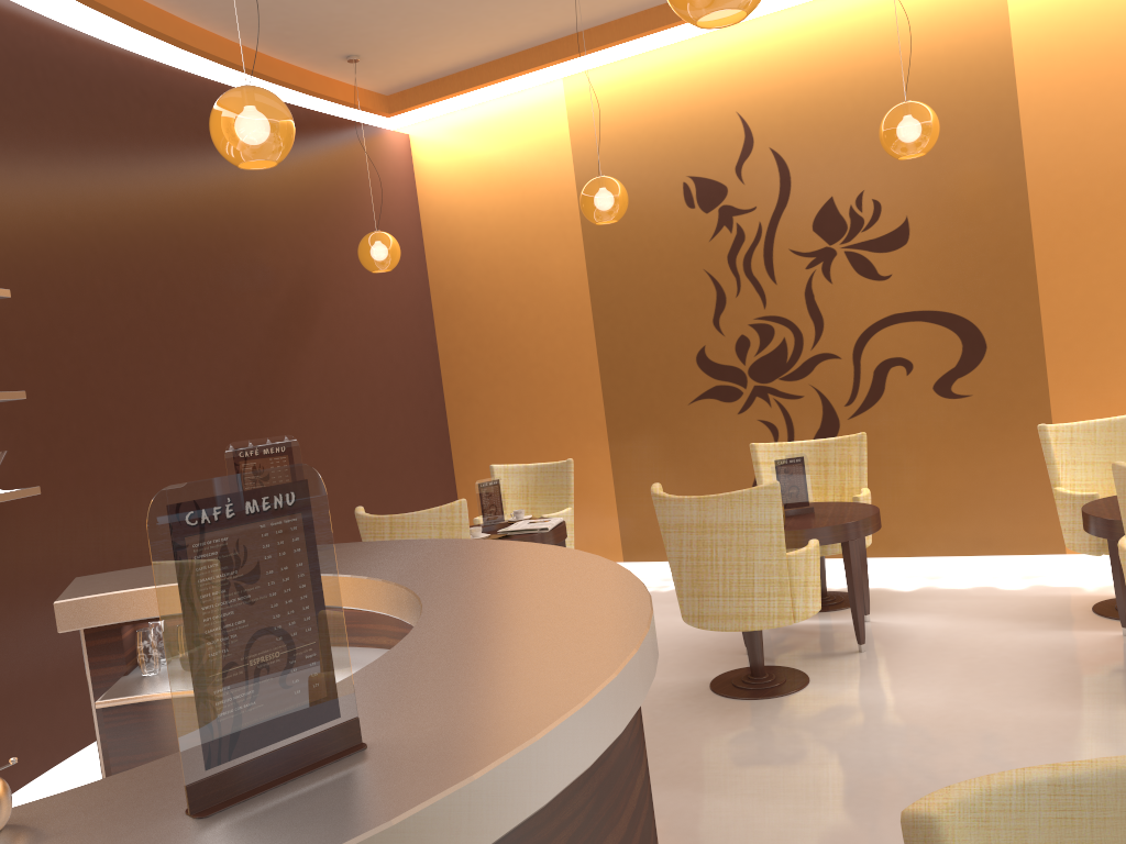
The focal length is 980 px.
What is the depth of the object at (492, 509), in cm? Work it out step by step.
Edge pixels: (488, 480), (494, 533)
Actual span ≈ 34.2 cm
Span in the image = √((494 - 488)² + (533 - 480)²) = 53 px
Distance = focal length · actual span / span in the image = 980 · 34.2 / 53 = 632.4 cm
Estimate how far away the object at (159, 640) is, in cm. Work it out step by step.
Edge pixels: (157, 620), (160, 667)
Actual span ≈ 15.4 cm
Span in the image = √((160 - 157)² + (667 - 620)²) = 47 px
Distance = focal length · actual span / span in the image = 980 · 15.4 / 47 = 321.1 cm
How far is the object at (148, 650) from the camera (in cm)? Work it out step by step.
Edge pixels: (147, 624), (152, 675)
Actual span ≈ 16.4 cm
Span in the image = √((152 - 147)² + (675 - 624)²) = 51 px
Distance = focal length · actual span / span in the image = 980 · 16.4 / 51 = 315.1 cm
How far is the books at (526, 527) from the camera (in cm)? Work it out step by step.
Edge pixels: (500, 528), (564, 522)
Actual span ≈ 39.8 cm
Span in the image = √((564 - 500)² + (528 - 522)²) = 64 px
Distance = focal length · actual span / span in the image = 980 · 39.8 / 64 = 609.4 cm
